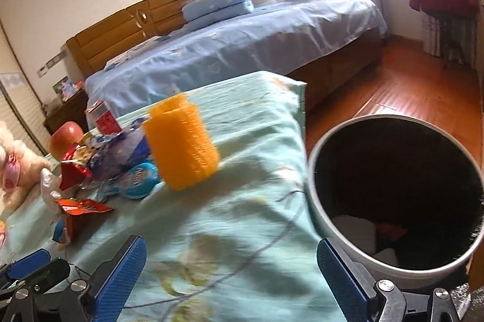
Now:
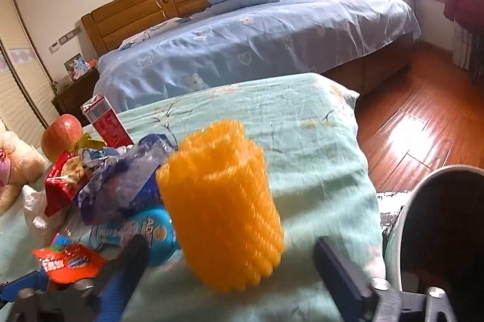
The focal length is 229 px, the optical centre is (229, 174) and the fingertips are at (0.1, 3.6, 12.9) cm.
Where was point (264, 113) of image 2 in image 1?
[220, 102]
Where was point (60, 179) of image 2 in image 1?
[72, 162]
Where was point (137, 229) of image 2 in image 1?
[131, 177]
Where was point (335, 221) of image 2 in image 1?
[254, 150]
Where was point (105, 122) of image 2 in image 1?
[105, 120]
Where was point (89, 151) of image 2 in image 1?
[95, 137]
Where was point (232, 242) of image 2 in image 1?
[181, 151]
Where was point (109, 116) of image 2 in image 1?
[108, 115]
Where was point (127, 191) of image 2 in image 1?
[125, 152]
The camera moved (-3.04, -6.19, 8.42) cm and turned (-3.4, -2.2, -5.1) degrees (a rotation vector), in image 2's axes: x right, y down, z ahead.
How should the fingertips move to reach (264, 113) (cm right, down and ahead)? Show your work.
In image 1: (220, 102)
Lens distortion: too large to triangulate
Depth by eye ≈ 24.6 cm
Right of the camera ≈ 3.9 cm
Down from the camera ≈ -6.8 cm
From the fingertips = (right, down, depth) − fingertips = (3.9, -6.8, 24.6) − (0.1, 3.6, 12.9) = (3.8, -10.4, 11.7) cm
Is that point where the fingertips would close? no
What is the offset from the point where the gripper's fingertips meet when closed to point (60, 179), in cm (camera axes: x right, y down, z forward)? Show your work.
In image 1: (72, 162)
Lens distortion: too large to triangulate
Depth by eye ≈ 20.2 cm
Right of the camera ≈ -18.7 cm
Down from the camera ≈ 0.6 cm
From the fingertips = (right, down, depth) − fingertips = (-18.7, 0.6, 20.2) − (0.1, 3.6, 12.9) = (-18.8, -3.0, 7.3) cm
Is that point where the fingertips would close? no
